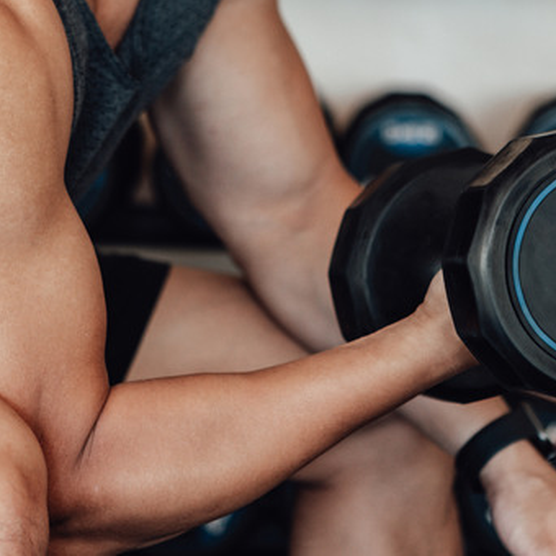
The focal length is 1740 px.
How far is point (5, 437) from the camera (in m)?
0.867
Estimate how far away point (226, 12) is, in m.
1.197
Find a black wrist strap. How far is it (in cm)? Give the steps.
Position in the image: (501, 442)
Opposite edges: (457, 466), (538, 422)
Size in pixels = √((538 − 457)² + (466 − 422)²) = 92 px
Real size ≈ 5.9 cm
Depth = focal length × real size ÷ size in pixels = 1740 × 5.9 ÷ 92 = 111.6 cm
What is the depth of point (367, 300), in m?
1.054
